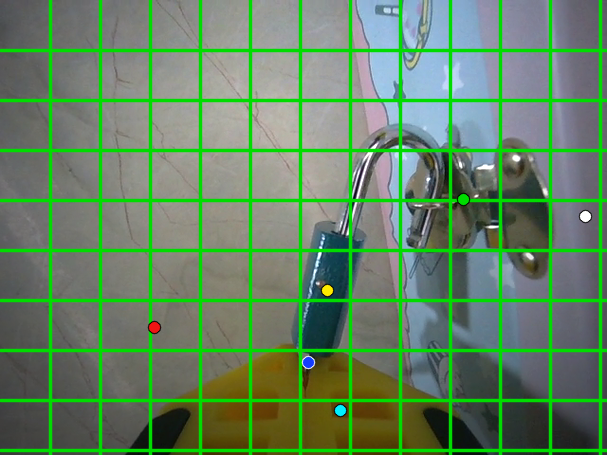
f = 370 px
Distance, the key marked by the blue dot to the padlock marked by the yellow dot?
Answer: 0.8in
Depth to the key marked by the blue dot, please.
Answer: 3.2in
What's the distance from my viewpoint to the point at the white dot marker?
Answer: 1.9in
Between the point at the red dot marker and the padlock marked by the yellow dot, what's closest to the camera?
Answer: the padlock marked by the yellow dot
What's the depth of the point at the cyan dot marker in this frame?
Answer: 2.8in
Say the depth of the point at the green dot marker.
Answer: 2.7in
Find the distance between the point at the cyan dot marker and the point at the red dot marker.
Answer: 2.6in
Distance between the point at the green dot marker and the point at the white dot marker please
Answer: 0.9in
